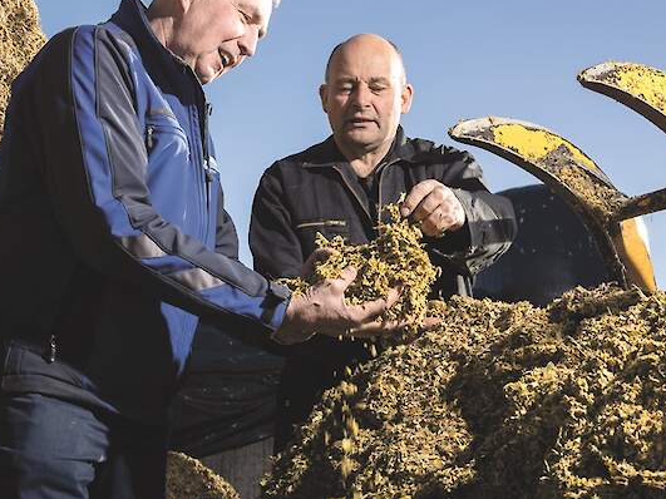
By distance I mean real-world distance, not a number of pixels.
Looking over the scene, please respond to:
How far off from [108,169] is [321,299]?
55 centimetres

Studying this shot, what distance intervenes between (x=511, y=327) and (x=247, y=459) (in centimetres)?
284

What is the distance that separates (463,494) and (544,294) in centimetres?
444

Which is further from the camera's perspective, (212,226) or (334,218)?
(334,218)

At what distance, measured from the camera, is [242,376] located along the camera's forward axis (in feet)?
16.1

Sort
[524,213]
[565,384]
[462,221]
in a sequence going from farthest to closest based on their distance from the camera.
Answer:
[524,213]
[462,221]
[565,384]

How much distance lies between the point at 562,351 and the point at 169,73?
1153 mm

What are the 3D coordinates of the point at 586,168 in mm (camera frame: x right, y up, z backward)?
(1270, 409, -5162)

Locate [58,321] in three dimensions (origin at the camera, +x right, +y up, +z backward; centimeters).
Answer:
(-59, -16, -213)

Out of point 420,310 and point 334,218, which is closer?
point 420,310

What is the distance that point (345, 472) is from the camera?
2.04 m

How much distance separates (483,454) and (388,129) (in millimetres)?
1635

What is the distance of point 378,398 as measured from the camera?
2.15 meters

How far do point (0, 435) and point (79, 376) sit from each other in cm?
20

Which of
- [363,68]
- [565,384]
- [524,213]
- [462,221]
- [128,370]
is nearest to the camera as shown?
[565,384]

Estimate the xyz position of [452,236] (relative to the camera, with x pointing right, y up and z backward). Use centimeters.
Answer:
(33, 4, -285)

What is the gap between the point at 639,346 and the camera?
6.14ft

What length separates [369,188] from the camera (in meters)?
3.27

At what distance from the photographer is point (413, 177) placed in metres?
3.28

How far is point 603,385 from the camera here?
182 cm

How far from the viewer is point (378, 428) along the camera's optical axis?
2.10 m

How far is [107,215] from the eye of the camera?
2.04 meters
